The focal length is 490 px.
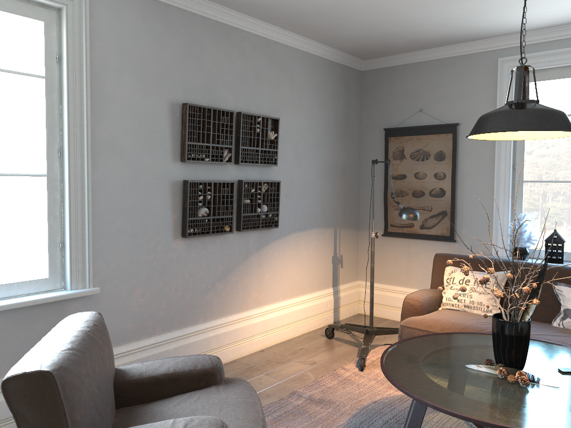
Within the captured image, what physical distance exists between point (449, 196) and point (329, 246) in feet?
4.16

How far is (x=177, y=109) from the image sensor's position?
350cm

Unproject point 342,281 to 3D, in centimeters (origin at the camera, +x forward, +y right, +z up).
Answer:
(525, 61, -75)

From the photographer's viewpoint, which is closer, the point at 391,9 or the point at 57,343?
the point at 57,343

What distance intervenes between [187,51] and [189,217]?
119cm

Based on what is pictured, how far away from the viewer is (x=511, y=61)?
14.4ft

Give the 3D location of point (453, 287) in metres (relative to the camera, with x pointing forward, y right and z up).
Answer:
(3.96, 1.34, -0.62)

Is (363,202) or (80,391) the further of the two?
(363,202)

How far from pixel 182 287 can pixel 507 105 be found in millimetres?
2437

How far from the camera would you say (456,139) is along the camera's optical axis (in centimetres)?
473

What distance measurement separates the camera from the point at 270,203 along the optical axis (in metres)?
4.20

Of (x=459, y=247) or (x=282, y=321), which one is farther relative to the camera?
(x=459, y=247)

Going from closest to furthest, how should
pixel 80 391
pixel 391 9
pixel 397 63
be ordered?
pixel 80 391
pixel 391 9
pixel 397 63

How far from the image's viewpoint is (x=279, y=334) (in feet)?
14.4

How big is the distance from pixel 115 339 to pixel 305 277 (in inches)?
79.4

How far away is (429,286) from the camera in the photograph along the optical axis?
4.97 m

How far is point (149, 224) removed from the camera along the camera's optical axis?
3.36 meters

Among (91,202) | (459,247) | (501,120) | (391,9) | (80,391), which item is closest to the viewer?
(80,391)

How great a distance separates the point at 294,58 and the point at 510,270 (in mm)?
2574

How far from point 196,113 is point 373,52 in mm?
2233

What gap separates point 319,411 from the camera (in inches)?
120

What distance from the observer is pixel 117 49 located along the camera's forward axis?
312 centimetres

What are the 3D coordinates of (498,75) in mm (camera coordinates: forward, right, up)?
(4432, 1912, 1213)
